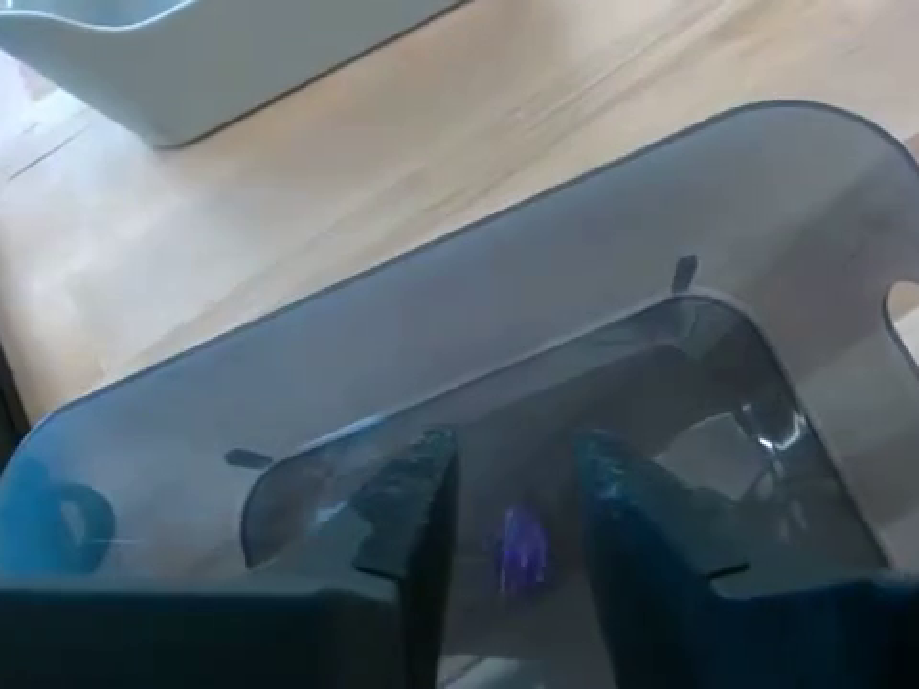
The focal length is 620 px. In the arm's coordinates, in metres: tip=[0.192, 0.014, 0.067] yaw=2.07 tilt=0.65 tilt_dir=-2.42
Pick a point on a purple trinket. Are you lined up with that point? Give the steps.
Purple trinket: pixel (519, 546)
Where the gripper would land, going straight down: (543, 486)
Offset right in the picture ≈ -0.007 m
Offset up in the picture ≈ -0.017 m
Picture right, in the arm's axes = (cos(yaw), sin(yaw)) = (cos(2.07), sin(2.07)) = (-0.479, 0.878)
Picture up, in the arm's axes = (-sin(yaw), cos(yaw)) = (-0.878, -0.479)
Move = offset right × picture right + offset up × picture up = -0.007 × (-0.479, 0.878) + (-0.017) × (-0.878, -0.479) = (0.018, 0.002) m
New position = tip + move = (0.192, 0.014) + (0.018, 0.002) = (0.210, 0.016) m
Distance to move = √(0.018² + 0.002²) = 0.018 m
Lined up (within 0.02 m)? 0.018 < 0.02, so yes
